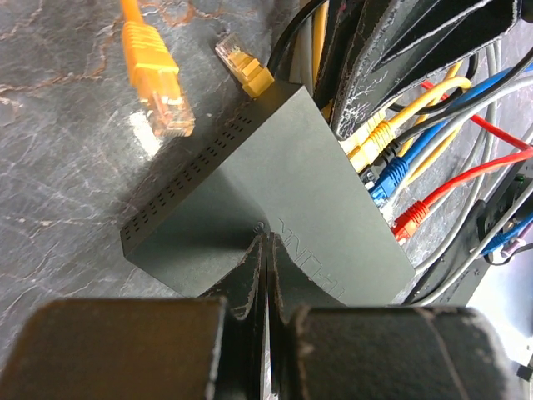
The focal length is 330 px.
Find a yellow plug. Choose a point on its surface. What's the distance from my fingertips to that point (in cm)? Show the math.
Where the fingertips would meet: at (267, 242), depth ≈ 14.9 cm
Yellow plug: at (152, 68), depth ≈ 9.8 cm
Forward = object depth - fingertip depth = 9.8 - 14.9 = -5.1 cm
Right of the fingertips ≈ -3.4 cm
Down from the fingertips ≈ -5.9 cm
Total distance = sqrt(forward^2 + right^2 + down^2) = sqrt((-5.1)^2 + (-3.4)^2 + (-5.9)^2) = 8.5 cm
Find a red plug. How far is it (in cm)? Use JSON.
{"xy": [413, 214], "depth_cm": 22.4}
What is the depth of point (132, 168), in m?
0.144
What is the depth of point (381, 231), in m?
0.188
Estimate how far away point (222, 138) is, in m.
0.147
